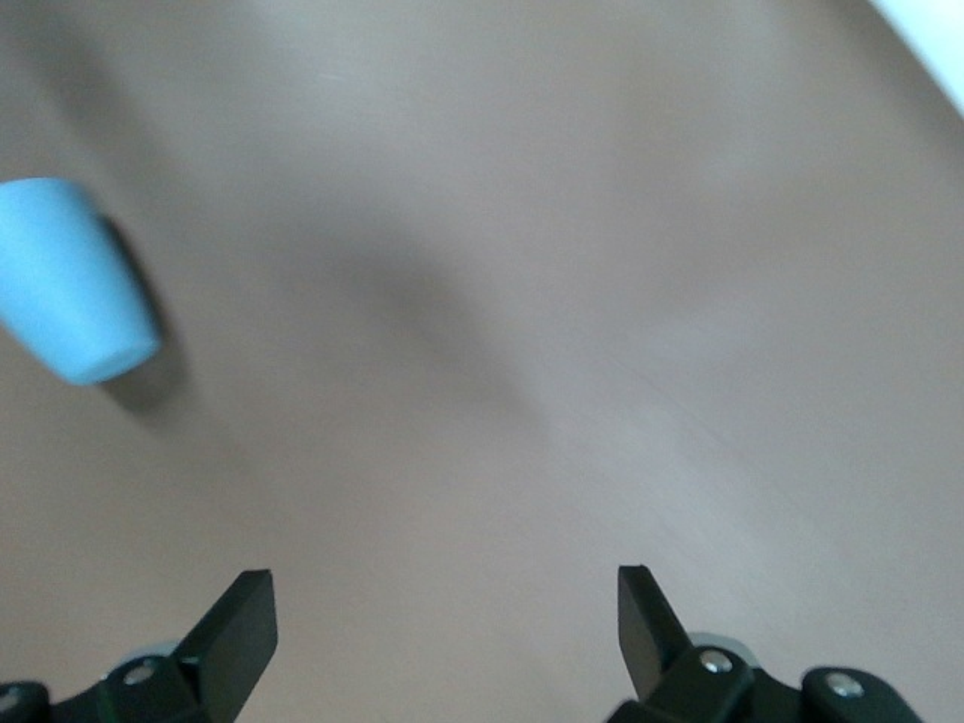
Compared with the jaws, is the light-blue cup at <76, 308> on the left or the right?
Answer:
Left.
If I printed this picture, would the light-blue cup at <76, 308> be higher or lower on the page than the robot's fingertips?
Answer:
The light-blue cup at <76, 308> is higher in the picture.
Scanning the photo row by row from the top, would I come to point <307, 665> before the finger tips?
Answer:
No.
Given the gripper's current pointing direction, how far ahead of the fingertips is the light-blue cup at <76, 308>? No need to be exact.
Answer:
17 cm ahead.
